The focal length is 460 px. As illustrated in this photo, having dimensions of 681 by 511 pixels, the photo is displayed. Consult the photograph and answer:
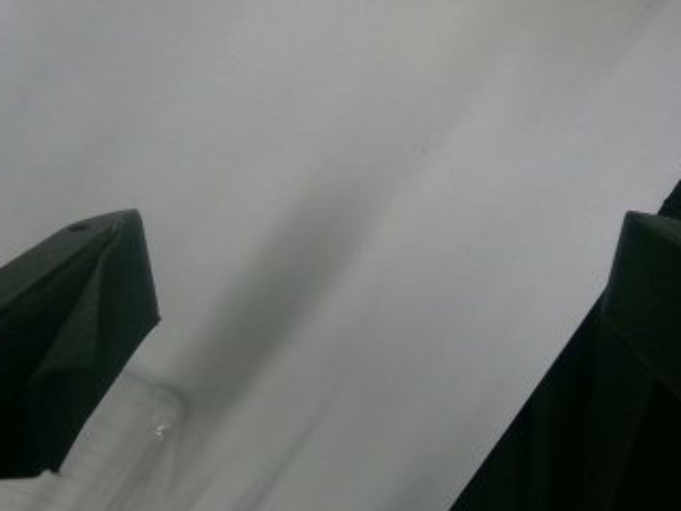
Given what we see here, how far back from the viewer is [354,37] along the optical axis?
150 millimetres

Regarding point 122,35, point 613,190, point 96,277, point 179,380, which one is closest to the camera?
point 96,277

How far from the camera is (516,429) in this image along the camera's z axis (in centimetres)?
23.0

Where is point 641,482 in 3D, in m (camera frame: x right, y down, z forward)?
(0.165, 0.124, 0.243)

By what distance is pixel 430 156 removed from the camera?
0.162m

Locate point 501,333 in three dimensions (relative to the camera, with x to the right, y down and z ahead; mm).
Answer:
(64, 31, 181)

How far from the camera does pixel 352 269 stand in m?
0.163

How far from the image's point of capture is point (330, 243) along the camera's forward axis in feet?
0.526

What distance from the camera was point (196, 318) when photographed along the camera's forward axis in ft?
0.508

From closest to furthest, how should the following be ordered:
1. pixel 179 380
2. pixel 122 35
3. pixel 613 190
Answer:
pixel 122 35 → pixel 179 380 → pixel 613 190

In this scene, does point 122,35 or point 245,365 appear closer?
point 122,35

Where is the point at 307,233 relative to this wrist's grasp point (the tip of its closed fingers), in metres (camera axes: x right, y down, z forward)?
(-0.020, -0.003, 0.050)

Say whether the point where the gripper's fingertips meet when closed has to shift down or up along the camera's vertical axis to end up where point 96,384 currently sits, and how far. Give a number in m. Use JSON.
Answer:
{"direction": "down", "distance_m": 0.025}

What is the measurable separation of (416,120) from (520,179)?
4.7 cm

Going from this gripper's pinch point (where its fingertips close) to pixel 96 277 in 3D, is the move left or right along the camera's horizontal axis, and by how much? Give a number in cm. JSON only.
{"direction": "left", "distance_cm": 4.7}

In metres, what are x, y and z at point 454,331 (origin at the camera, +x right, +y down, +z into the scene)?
(0.044, 0.029, 0.176)

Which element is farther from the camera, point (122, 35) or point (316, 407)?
point (316, 407)

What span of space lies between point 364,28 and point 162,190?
83 millimetres

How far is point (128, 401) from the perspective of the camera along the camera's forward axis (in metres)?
0.154

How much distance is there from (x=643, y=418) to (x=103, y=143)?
0.278 meters

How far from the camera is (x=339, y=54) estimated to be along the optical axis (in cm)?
15.0

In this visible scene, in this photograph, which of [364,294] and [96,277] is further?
[364,294]

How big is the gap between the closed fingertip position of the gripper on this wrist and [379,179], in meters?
0.057

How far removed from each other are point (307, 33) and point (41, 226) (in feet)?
0.329

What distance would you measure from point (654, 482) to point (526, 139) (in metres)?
0.211

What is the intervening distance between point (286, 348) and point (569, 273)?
0.116 metres

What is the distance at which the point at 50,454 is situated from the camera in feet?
0.210
